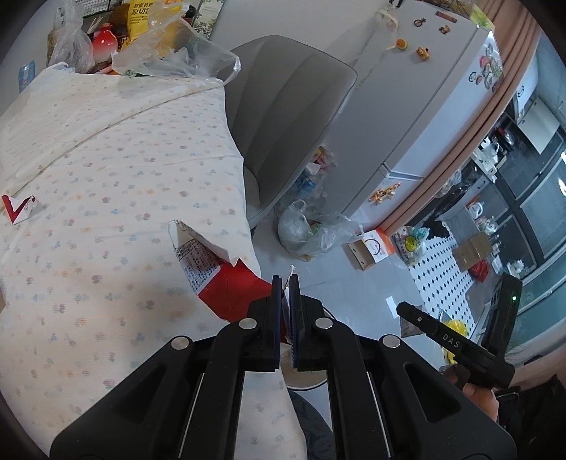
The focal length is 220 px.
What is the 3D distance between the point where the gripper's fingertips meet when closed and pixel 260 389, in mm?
94

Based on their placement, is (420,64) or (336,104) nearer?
(336,104)

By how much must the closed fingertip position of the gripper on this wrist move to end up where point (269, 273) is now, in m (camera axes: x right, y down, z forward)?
(-0.065, 0.187, 0.890)

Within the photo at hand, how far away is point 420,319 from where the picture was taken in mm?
197

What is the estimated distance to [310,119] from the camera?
508 millimetres

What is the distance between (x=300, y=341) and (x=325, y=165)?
1156 millimetres

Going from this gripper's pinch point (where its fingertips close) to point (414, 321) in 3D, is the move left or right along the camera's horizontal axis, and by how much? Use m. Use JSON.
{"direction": "right", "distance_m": 0.153}

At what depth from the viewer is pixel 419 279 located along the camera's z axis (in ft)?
4.69

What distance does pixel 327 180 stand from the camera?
118.2 cm

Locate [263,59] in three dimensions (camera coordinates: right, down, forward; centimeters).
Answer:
(-6.3, -54.2, 55.0)

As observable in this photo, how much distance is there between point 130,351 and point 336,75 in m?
0.67

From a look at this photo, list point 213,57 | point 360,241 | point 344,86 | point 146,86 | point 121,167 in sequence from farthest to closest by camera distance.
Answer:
point 360,241
point 344,86
point 213,57
point 146,86
point 121,167

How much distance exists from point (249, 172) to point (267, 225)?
19.59 inches

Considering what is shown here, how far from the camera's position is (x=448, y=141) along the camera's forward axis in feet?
2.59

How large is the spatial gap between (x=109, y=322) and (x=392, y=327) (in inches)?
53.61

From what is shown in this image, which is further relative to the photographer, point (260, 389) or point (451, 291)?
point (451, 291)

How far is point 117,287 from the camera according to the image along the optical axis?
0.442ft

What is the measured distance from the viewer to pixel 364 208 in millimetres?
1059

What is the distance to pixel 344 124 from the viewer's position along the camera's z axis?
101.6 centimetres

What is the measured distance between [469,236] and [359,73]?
2.43 metres

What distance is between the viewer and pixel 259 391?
133 mm

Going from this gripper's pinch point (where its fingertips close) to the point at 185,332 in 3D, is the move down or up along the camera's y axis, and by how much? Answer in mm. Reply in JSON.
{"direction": "down", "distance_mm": 47}

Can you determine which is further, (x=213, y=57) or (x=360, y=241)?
(x=360, y=241)

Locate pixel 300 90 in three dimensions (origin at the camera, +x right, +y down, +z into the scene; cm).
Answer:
(5.0, -39.3, 53.7)

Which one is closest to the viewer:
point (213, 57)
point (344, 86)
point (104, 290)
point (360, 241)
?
point (104, 290)

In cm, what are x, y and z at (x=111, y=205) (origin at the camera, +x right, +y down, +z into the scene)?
(-17.3, -2.2, 17.0)

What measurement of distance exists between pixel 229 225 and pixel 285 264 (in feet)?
2.93
